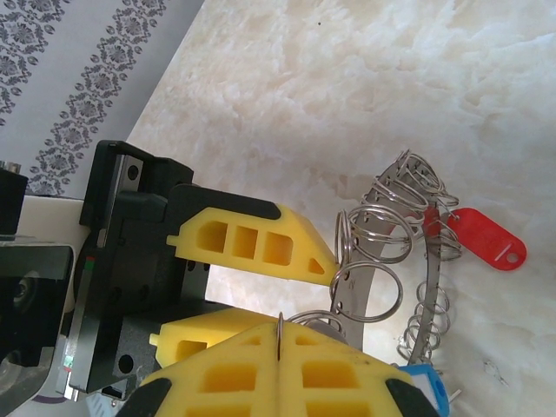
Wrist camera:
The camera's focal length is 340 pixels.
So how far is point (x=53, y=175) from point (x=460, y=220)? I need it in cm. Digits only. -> 71.1
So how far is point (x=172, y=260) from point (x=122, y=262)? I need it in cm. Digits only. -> 2.6
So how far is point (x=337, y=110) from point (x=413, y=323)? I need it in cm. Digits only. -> 20.9
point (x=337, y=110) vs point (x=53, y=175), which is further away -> point (x=53, y=175)
